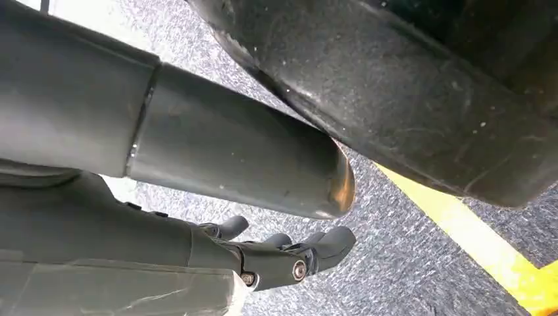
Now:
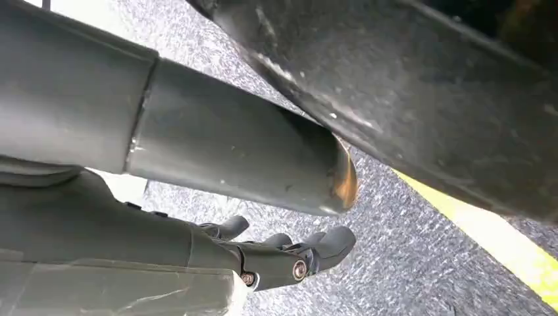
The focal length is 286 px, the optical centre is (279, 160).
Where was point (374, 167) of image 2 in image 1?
[364, 168]
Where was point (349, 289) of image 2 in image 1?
[334, 287]
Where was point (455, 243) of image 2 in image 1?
[439, 245]
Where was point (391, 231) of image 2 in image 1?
[377, 231]
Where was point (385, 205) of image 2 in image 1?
[373, 206]
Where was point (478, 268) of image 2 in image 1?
[460, 270]
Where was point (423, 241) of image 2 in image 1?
[408, 243]
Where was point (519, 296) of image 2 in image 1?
[497, 299]
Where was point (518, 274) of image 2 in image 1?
[497, 277]
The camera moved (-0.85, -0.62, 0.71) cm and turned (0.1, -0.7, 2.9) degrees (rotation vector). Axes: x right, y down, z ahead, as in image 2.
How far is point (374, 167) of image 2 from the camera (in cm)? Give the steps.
Same point in image 1: (364, 168)
Lens distortion: small
Without the rotation = (364, 168) rotated by (-0.1, 0.7, -2.9) degrees = (368, 164)
Shift in x = 368 - 374 = -6 px, too small to triangulate
Estimated depth ≈ 58.1 cm
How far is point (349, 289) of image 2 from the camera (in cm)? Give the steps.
Same point in image 1: (334, 287)
Lens distortion: small
Without the rotation = (334, 287) rotated by (-0.1, 0.7, -2.9) degrees = (344, 285)
Shift in x = 344 - 349 = -5 px, too small to triangulate
Estimated depth ≈ 63.1 cm
